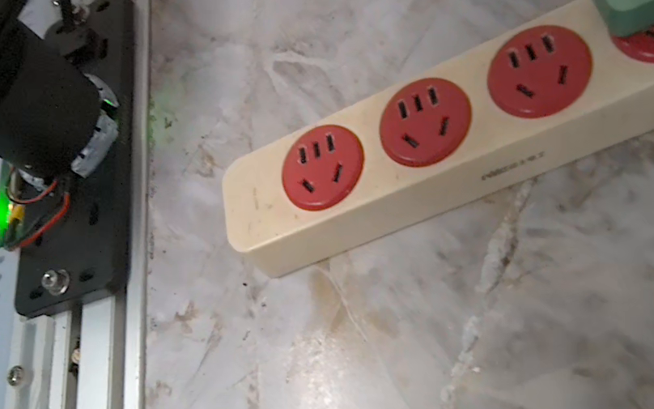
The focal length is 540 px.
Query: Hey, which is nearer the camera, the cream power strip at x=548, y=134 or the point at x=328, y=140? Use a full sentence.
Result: Comparing the cream power strip at x=548, y=134 with the point at x=328, y=140, the nearer to the camera is the cream power strip at x=548, y=134.
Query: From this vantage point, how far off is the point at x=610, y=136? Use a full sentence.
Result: The point at x=610, y=136 sits 0.206m from the camera.
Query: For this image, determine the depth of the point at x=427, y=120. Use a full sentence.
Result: From the look of it, the point at x=427, y=120 is 0.215m from the camera.
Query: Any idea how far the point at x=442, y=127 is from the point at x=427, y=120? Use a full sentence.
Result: From the point at x=442, y=127 to the point at x=427, y=120 it is 0.007m.
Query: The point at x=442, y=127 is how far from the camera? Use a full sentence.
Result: Along the camera's viewing axis, the point at x=442, y=127 is 0.212m out.
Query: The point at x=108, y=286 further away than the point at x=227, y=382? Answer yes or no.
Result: yes
